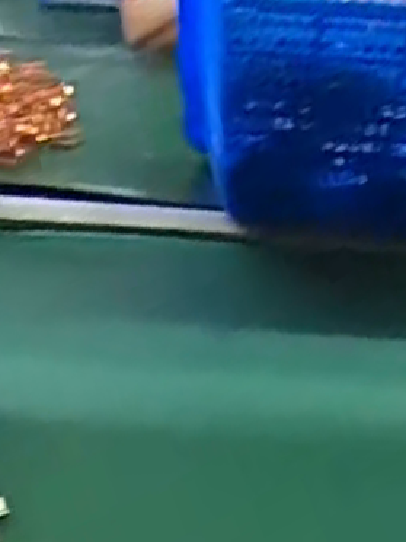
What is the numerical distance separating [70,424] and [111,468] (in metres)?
0.04

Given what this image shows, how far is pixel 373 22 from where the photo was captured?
0.73 metres

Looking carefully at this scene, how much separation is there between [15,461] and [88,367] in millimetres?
87

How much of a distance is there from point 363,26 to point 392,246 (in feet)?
0.62

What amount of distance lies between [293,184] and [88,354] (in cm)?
20.2

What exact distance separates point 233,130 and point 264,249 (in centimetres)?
10.1

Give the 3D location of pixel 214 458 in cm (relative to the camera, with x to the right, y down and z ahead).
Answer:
(0.8, 13.1, 74.9)

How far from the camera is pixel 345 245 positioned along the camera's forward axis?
85.1cm

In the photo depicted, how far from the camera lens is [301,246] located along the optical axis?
85.2cm

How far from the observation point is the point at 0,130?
96.6 cm

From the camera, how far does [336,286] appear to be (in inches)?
34.27

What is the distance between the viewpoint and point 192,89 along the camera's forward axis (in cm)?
88.1

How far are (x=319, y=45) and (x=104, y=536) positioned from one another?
14.79 inches

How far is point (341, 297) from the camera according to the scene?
2.860 ft

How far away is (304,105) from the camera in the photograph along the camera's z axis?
785 mm

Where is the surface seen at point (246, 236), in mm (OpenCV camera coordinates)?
(34, -26, 849)

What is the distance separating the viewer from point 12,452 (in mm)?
781

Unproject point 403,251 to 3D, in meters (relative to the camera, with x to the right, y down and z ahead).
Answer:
(0.160, -0.015, 0.856)
